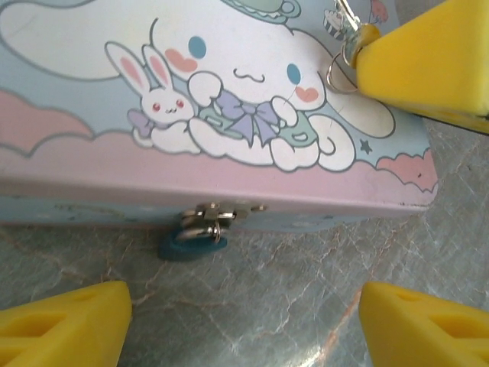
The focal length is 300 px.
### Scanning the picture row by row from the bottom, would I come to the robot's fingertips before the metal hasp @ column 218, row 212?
yes

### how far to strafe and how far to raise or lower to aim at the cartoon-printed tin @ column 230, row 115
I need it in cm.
left: 0.4 cm, then up: 5.2 cm

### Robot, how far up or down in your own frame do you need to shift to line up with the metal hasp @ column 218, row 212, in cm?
up: 2.1 cm

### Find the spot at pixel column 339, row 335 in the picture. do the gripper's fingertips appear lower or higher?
higher

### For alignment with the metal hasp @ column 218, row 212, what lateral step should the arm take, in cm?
left: 0.9 cm

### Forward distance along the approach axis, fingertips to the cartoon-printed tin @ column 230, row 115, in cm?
1.8 cm

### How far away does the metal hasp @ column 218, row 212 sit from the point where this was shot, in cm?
9.7 cm

